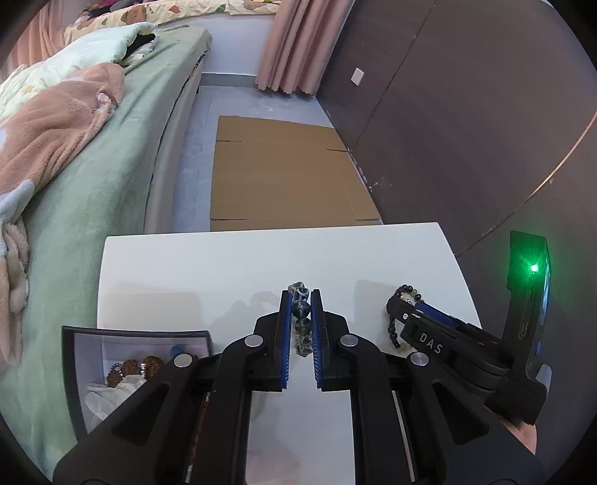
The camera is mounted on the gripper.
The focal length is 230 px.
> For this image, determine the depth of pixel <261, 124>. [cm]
Approx. 109.7 cm
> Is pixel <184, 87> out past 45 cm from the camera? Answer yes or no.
Yes
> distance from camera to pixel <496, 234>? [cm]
Approx. 46.9 cm
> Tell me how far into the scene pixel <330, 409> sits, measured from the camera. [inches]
Approx. 6.1 in
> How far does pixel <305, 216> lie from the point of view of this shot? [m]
Approx. 0.850 m
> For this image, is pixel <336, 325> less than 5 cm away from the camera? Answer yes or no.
No
